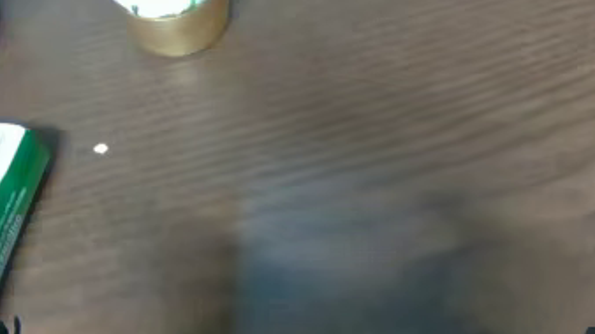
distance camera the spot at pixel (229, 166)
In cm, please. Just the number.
22.3
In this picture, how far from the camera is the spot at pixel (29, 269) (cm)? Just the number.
20.5
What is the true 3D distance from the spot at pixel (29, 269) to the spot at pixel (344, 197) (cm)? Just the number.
11.8
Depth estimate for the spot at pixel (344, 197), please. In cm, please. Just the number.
21.4
